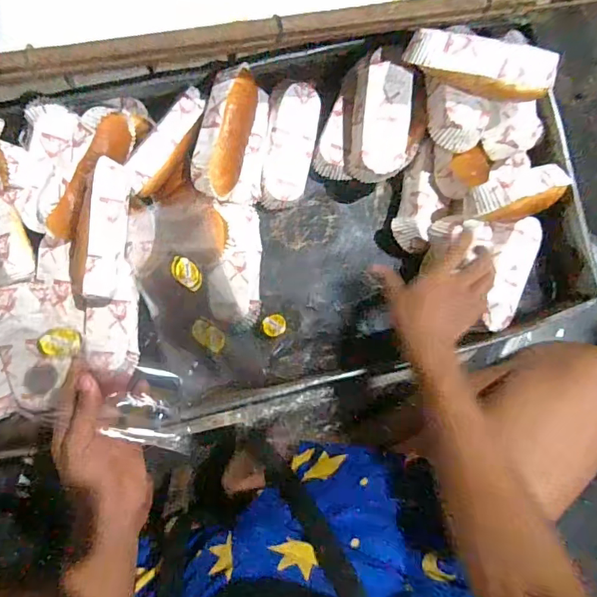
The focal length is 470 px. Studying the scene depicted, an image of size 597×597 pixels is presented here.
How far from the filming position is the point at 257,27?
1.480 ft

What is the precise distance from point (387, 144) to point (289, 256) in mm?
170

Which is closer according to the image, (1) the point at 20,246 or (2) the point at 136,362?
(1) the point at 20,246

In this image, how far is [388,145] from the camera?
1.811 feet

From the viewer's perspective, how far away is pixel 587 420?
47.9 centimetres

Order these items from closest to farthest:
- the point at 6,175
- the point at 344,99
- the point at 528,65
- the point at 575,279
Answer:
the point at 6,175 → the point at 528,65 → the point at 344,99 → the point at 575,279

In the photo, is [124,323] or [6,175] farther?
[124,323]

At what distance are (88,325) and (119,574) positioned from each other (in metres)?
0.27

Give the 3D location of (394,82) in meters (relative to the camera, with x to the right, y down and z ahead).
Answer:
(0.102, -0.241, 0.545)

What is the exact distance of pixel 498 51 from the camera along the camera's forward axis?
49.4 cm

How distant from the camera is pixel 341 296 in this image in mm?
598

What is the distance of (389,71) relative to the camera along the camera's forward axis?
0.54 metres

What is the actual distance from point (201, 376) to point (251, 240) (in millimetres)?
172

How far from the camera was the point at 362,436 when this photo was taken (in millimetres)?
539

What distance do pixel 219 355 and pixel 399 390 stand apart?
0.20 metres

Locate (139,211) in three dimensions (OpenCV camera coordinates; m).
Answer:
(-0.184, -0.100, 0.515)

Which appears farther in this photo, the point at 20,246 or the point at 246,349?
the point at 246,349

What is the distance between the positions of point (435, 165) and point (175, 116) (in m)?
0.31

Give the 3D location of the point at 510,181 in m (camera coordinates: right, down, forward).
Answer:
(0.210, -0.118, 0.514)

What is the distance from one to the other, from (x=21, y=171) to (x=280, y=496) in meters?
0.45

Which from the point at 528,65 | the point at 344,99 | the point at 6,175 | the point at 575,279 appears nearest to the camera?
the point at 6,175

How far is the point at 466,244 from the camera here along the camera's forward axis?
0.53 meters

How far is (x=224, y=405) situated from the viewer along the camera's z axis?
553 mm
